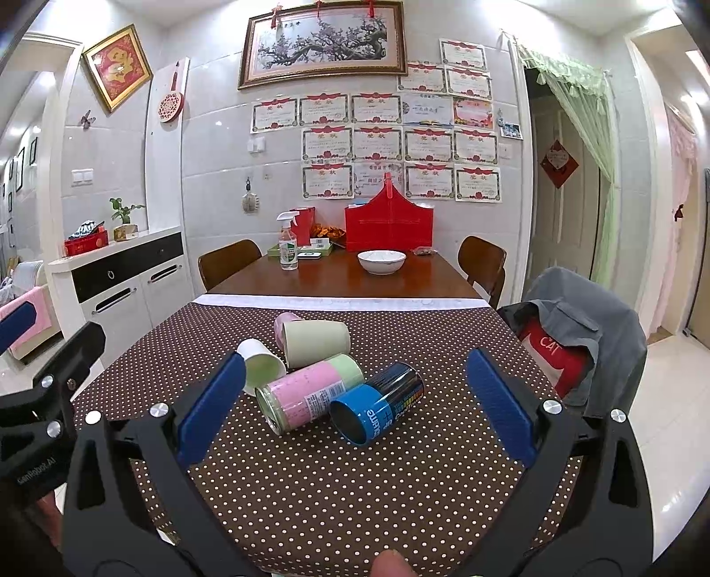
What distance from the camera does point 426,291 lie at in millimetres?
772

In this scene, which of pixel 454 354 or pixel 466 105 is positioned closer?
pixel 454 354

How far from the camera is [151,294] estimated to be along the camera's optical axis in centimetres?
121.6

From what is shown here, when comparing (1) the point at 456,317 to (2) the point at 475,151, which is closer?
(1) the point at 456,317

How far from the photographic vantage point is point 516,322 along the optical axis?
0.718 meters

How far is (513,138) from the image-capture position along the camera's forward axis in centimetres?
125.7

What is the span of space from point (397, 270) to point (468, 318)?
38.9 centimetres

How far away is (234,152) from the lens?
1.379 m

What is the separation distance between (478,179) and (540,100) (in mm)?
1509

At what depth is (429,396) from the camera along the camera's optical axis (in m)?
0.363

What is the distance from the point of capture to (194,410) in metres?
0.068

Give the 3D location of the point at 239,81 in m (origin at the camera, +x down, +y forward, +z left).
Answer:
(-1.145, 1.228, 0.699)

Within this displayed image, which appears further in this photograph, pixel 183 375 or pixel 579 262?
pixel 579 262

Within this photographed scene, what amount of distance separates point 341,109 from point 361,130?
167 mm

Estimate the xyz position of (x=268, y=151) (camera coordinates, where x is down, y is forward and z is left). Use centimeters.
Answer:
(-68.4, 137.3, 49.7)

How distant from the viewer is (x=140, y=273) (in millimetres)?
1132

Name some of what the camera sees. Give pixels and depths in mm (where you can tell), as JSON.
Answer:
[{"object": "blue-and-black cup", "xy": [377, 409], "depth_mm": 276}, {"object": "red bag", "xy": [388, 224], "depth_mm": 1249}, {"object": "small pink cup", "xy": [283, 319]}, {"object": "dotted brown tablecloth", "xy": [355, 488], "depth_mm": 222}, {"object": "white sideboard", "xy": [120, 275]}, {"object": "white paper cup", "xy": [262, 366], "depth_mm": 367}]

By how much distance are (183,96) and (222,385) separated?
1980 millimetres
